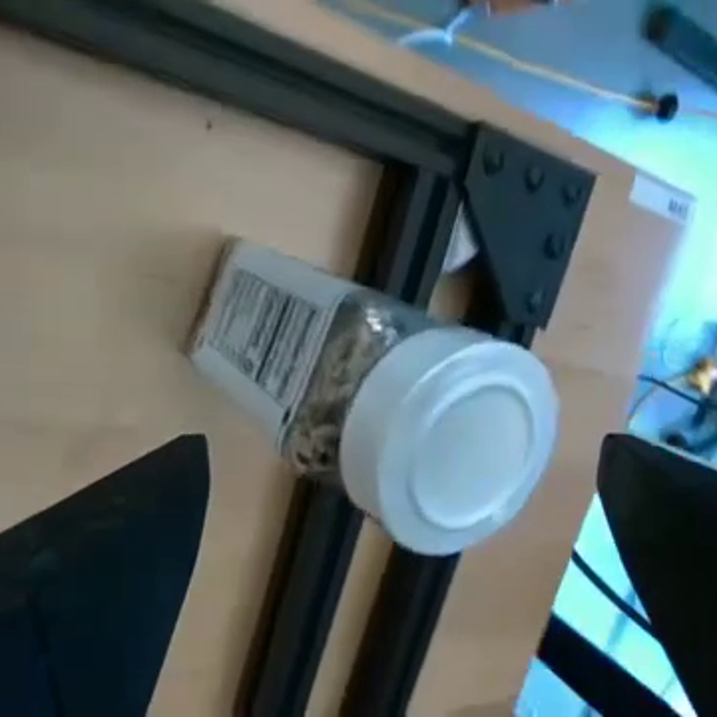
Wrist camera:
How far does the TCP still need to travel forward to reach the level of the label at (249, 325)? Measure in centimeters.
7.6 cm.
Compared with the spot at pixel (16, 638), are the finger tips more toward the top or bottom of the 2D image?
Top.
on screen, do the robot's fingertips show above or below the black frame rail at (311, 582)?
Above.
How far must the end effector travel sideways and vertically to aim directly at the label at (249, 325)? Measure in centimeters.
Left: 3.8 cm, up: 0.1 cm.
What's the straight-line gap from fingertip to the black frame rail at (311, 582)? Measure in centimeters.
15.3 cm.
